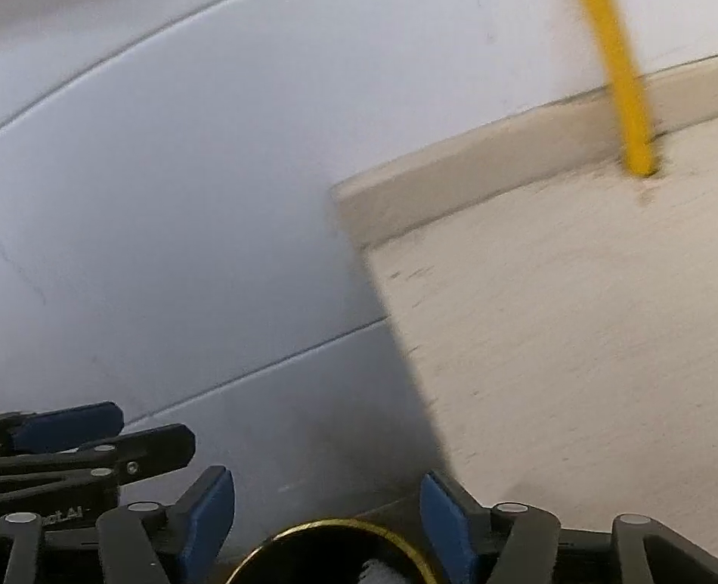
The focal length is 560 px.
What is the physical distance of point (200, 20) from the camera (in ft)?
0.858

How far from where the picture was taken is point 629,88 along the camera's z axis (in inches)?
11.53

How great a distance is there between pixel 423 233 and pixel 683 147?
193 millimetres

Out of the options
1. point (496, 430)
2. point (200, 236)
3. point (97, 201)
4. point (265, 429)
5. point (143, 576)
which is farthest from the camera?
point (265, 429)

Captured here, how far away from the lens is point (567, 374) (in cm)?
23.9

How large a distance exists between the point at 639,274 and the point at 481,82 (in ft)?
0.473

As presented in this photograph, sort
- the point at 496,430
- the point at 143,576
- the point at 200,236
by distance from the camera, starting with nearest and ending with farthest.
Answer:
the point at 143,576
the point at 496,430
the point at 200,236

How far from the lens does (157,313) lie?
36.4cm

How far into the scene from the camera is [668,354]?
0.226m

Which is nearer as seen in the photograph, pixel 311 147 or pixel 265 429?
pixel 311 147

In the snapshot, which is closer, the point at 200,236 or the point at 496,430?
the point at 496,430

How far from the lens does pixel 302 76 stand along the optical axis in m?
0.294

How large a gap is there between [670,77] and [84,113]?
0.369 metres

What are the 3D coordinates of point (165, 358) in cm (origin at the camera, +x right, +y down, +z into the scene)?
(-14.0, 4.6, 38.8)

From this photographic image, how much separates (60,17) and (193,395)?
0.288 m

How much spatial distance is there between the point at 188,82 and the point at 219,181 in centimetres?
6.4

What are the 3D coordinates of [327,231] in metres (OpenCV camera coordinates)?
(-0.020, -0.039, 0.359)

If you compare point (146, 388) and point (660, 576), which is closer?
point (660, 576)

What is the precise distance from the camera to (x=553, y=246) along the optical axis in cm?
30.0

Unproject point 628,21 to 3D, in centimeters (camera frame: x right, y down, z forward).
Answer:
(17.4, -17.9, 30.5)

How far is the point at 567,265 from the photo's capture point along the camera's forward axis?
0.287 m

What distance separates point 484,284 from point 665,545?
0.743 feet

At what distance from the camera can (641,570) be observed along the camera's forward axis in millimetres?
67
